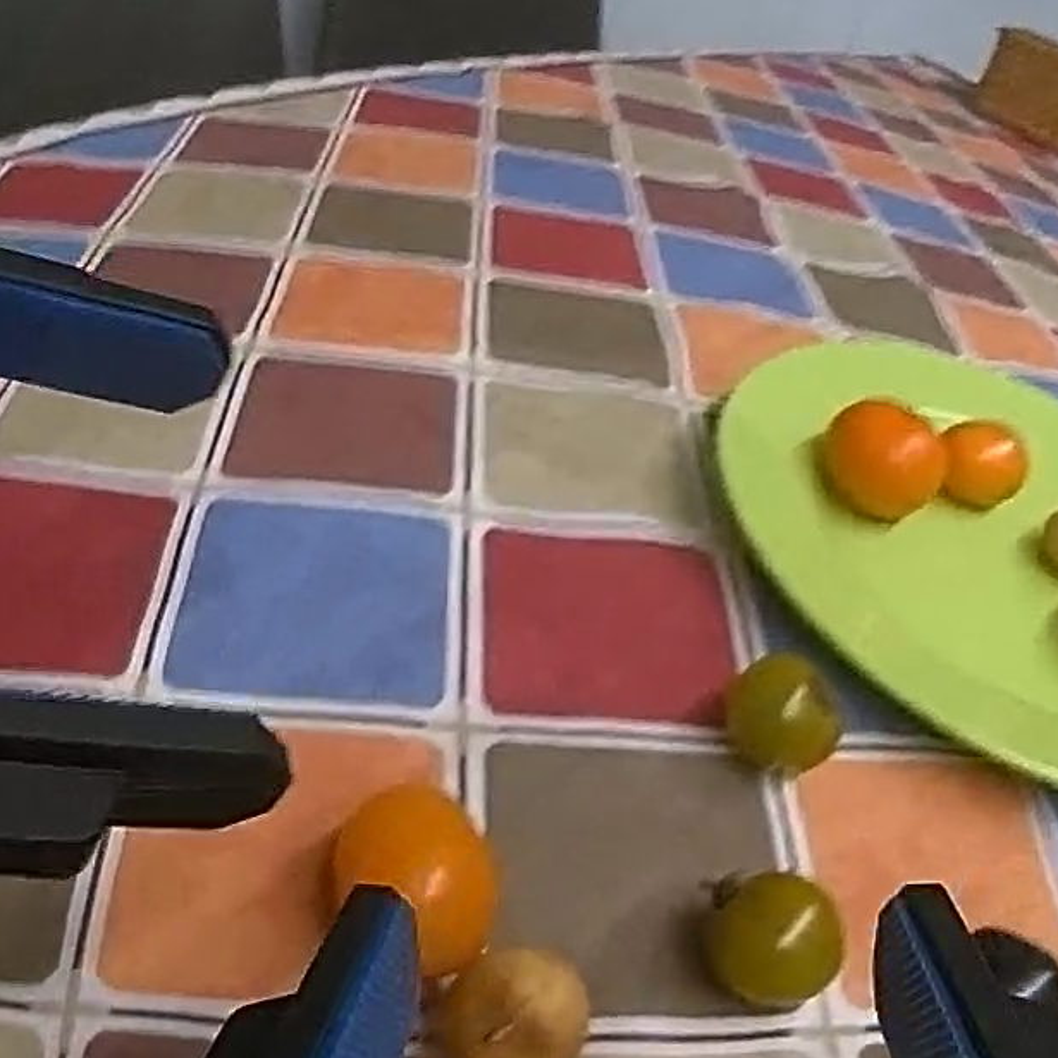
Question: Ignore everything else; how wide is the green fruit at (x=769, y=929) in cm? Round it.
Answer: 3 cm

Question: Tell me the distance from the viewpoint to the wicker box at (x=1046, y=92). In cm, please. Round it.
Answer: 88 cm

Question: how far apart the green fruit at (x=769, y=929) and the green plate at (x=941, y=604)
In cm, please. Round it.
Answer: 15 cm

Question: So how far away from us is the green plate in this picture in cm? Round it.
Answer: 31 cm

